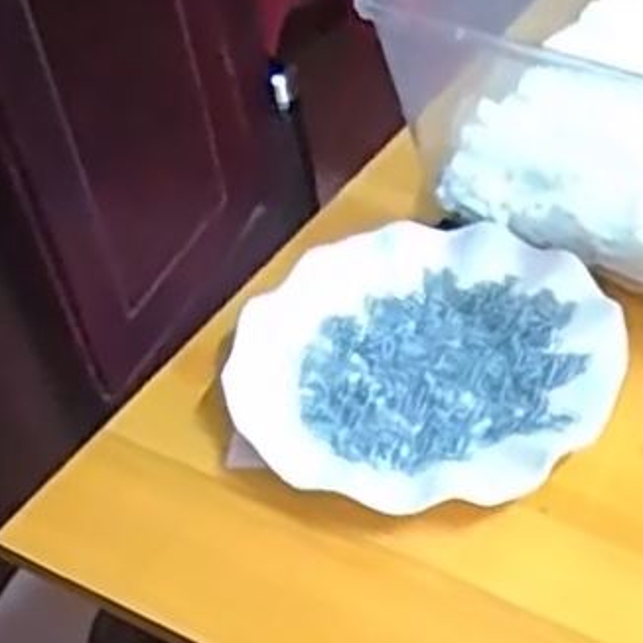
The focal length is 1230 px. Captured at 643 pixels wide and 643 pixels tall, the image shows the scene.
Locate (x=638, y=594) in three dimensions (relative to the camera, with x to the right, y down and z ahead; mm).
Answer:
(129, 112, 492)

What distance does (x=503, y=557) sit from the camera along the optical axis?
0.515m

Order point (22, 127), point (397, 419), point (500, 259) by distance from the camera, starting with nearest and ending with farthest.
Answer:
point (397, 419) → point (500, 259) → point (22, 127)

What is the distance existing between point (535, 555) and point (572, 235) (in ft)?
0.565

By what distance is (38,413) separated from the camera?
3.522 ft

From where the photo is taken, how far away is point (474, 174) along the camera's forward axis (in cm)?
65.2

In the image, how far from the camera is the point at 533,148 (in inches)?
25.85

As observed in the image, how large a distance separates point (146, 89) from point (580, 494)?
717mm

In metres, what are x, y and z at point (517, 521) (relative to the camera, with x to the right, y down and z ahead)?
(0.084, 0.086, 0.525)

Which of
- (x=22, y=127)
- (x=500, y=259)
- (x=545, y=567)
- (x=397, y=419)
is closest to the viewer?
(x=545, y=567)

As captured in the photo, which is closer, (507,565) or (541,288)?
(507,565)

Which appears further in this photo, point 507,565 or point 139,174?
point 139,174

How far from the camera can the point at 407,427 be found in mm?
562

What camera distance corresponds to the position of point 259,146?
1.300 m

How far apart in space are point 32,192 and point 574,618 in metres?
0.661

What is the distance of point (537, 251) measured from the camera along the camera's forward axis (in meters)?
0.620

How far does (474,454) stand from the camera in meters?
0.543

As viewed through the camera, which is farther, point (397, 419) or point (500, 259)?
point (500, 259)

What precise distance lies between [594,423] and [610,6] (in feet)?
1.024

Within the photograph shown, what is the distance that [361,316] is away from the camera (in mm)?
626

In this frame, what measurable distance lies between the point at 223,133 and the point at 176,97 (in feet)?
0.273

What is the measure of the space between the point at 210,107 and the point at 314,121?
296mm

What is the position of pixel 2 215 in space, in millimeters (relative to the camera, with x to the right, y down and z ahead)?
(-248, -82, 997)
